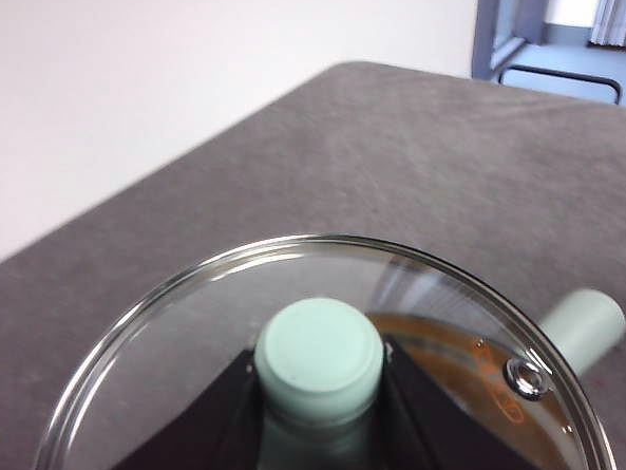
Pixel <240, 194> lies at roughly 0.564 metres from the camera.
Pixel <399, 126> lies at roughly 0.661 metres from the camera.
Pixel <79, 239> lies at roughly 0.520 metres from the camera.
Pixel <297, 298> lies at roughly 0.176 metres from the camera.
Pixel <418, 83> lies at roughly 0.763 metres from the camera.
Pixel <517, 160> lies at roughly 0.573 metres from the camera.
